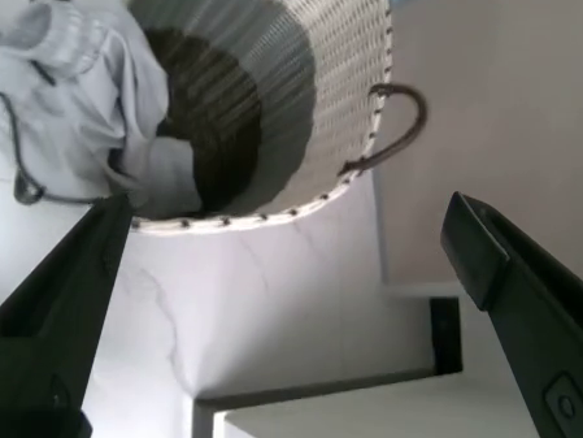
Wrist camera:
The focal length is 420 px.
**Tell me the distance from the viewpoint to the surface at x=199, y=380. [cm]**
81.9 cm

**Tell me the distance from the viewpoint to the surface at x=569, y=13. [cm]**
88.4 cm

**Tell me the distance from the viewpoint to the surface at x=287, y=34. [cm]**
71.1 cm

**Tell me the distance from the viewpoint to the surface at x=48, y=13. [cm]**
27.4 cm

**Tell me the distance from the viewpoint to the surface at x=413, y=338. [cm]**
122.5 cm

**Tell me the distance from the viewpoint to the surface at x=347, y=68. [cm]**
62.8 cm

